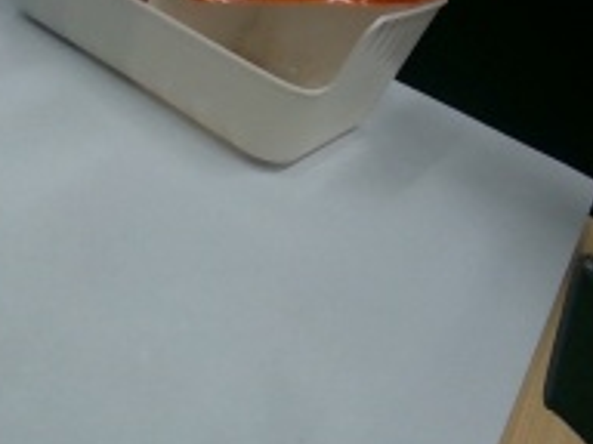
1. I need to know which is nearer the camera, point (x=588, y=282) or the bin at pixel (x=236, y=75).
point (x=588, y=282)
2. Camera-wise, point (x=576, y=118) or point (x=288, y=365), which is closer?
point (x=288, y=365)
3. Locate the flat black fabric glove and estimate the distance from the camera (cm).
not in frame
